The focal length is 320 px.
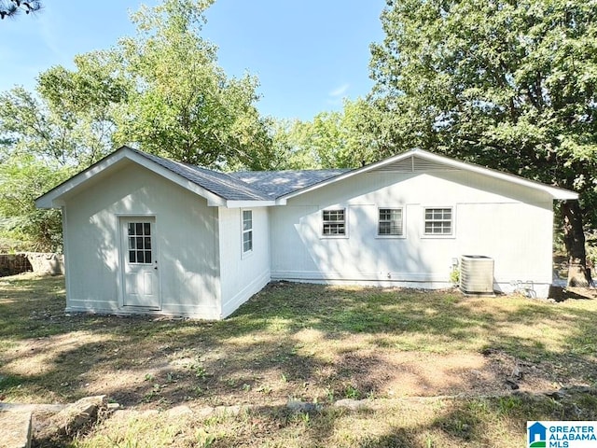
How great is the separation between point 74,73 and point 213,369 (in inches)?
1057

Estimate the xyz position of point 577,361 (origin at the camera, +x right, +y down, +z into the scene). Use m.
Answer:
(4.09, 2.02, 4.76)

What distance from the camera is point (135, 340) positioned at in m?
5.81

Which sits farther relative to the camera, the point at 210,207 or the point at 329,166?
the point at 329,166

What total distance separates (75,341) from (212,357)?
2.77 meters

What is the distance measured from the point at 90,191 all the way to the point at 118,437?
6.16m

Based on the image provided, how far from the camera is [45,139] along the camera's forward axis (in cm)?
2514

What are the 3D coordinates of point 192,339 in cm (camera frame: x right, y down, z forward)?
(-190, 207, 582)

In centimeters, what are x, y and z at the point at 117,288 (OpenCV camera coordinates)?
(-413, 148, 739)

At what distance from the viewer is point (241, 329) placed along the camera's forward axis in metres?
6.25

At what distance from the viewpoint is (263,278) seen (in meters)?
10.0

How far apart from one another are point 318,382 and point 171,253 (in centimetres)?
448

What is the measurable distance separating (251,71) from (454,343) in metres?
24.5

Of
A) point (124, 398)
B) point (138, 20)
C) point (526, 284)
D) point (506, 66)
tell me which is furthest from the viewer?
point (138, 20)

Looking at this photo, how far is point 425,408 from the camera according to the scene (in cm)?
319

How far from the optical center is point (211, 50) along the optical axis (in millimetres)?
24578

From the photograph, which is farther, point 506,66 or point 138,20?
point 138,20

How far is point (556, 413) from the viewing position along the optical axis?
9.88ft

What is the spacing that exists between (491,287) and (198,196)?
26.1ft

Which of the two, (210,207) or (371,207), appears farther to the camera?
(371,207)

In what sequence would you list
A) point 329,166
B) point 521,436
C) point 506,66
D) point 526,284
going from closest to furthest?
point 521,436 → point 526,284 → point 506,66 → point 329,166

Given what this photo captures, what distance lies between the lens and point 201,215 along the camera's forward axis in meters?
6.94

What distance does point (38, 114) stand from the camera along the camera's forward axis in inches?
984
